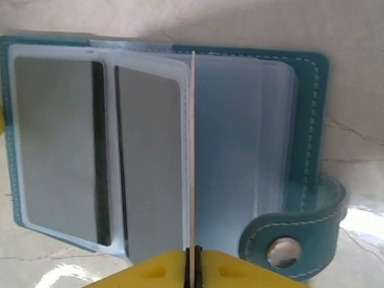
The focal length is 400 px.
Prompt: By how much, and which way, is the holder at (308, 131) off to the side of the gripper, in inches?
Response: 1.6 right

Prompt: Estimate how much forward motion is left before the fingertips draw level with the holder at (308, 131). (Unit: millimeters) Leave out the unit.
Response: 53

